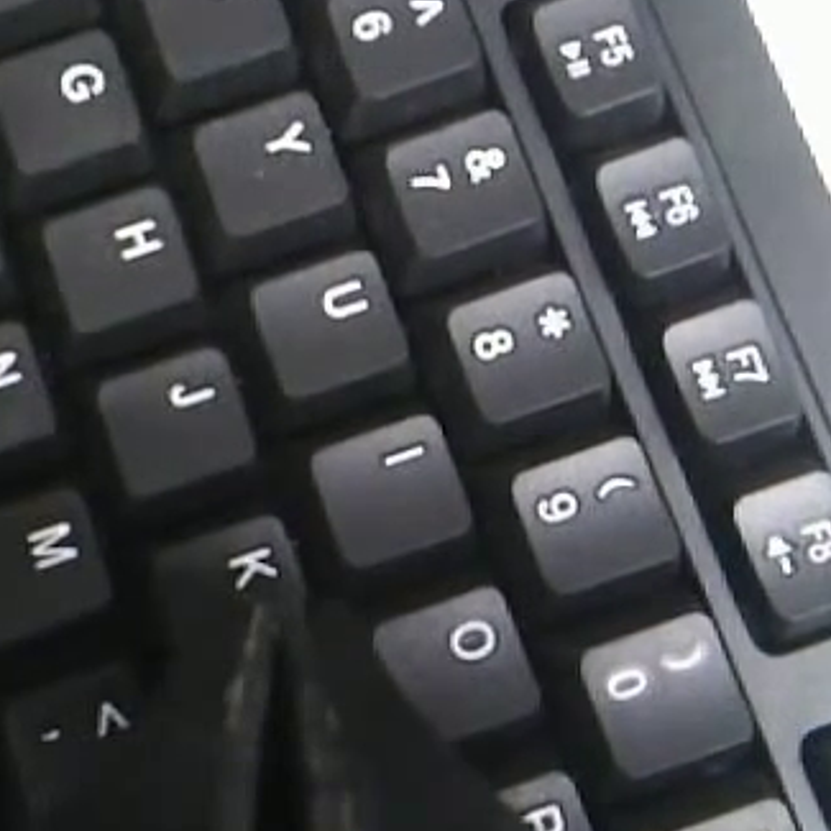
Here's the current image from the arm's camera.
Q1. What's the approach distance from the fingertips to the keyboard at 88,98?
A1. Roughly 4.2cm ahead of the tips.

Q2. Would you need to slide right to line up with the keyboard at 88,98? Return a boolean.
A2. false

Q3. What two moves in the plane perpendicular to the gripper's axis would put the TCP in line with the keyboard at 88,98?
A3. You'd move 2.0cm to the left and 5.7cm up.

